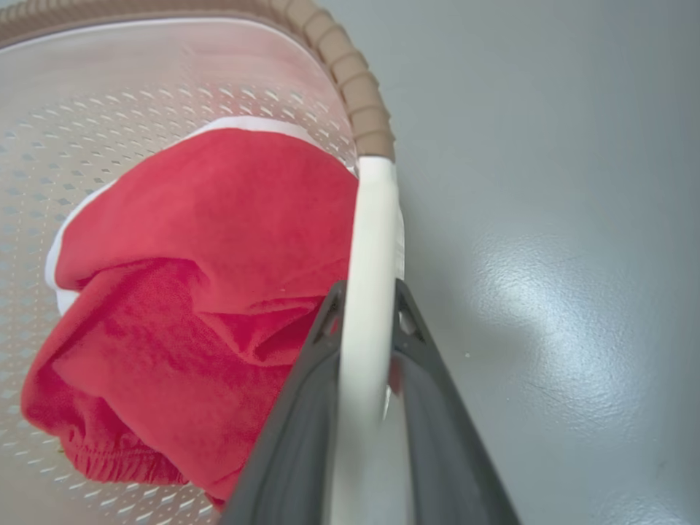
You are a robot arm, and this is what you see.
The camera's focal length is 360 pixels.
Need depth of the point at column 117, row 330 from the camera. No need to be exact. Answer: The camera is 14 cm from the point at column 117, row 330.
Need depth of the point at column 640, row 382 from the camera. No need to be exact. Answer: The camera is 19 cm from the point at column 640, row 382.
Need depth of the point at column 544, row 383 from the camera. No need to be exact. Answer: The camera is 20 cm from the point at column 544, row 383.
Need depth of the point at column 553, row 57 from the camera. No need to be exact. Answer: The camera is 21 cm from the point at column 553, row 57.
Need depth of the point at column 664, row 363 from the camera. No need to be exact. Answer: The camera is 19 cm from the point at column 664, row 363.
